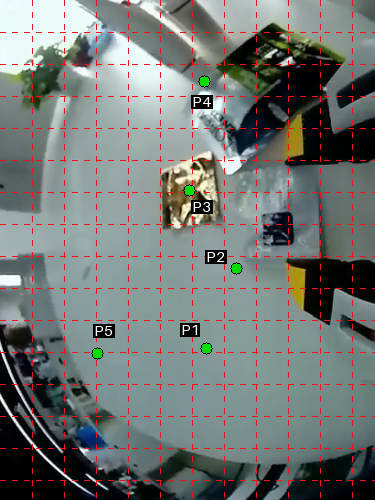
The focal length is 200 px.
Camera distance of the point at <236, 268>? 0.153 m or so.
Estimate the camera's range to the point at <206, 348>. The depth is 0.179 m.
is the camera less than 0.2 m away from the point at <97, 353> Nope.
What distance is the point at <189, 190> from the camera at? 0.174 m or so.
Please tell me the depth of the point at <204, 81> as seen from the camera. The point at <204, 81> sits about 0.149 m away.
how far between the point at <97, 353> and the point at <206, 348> Roughly 0.350 m in a straight line.
